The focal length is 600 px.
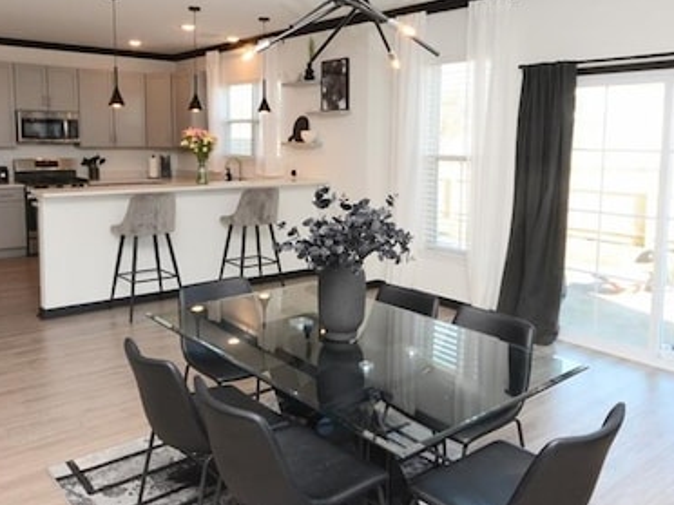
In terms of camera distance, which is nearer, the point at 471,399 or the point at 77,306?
the point at 471,399

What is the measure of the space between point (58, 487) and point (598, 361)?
3.39 m

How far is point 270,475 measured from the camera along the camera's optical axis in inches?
71.3

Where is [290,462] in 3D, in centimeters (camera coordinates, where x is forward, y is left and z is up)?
(220, 15, -73)

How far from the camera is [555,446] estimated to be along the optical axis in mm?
1591

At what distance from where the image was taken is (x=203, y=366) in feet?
10.3

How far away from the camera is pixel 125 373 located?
409 centimetres

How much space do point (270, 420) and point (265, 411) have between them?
12 centimetres

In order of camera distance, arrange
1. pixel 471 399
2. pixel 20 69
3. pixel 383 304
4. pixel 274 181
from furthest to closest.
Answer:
pixel 20 69, pixel 274 181, pixel 383 304, pixel 471 399

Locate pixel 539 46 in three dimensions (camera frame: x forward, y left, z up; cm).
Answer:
(438, -156, 159)

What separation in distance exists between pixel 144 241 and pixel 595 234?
3915 mm

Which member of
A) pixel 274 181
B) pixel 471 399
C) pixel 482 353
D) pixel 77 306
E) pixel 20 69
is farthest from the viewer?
pixel 20 69

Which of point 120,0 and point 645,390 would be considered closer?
point 645,390

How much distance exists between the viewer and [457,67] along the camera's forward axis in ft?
16.7

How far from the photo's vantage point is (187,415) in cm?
220

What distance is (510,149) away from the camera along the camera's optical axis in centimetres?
464

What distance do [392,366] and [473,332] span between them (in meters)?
0.59

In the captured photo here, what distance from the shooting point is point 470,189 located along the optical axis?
4.91m

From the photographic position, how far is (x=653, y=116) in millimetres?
3916

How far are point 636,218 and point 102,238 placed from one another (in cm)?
436

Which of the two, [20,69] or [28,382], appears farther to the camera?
[20,69]

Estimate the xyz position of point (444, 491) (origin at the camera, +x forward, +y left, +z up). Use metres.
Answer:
(1.99, -0.35, -0.77)

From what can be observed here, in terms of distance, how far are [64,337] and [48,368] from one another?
0.62 meters
